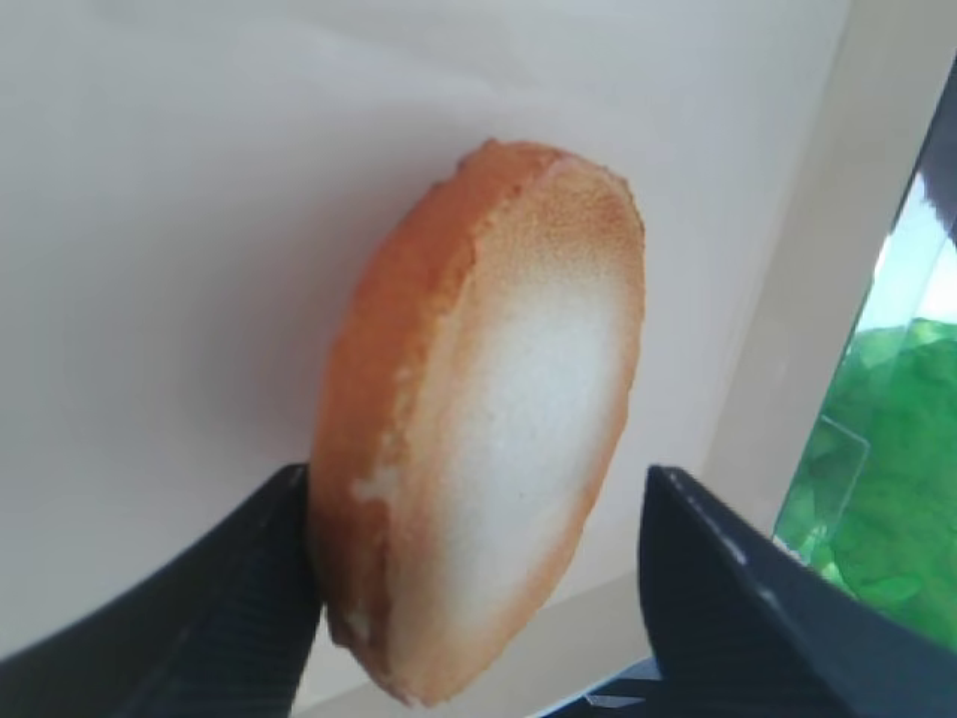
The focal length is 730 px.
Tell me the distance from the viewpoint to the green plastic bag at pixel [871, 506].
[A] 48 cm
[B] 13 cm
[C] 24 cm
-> [C] 24 cm
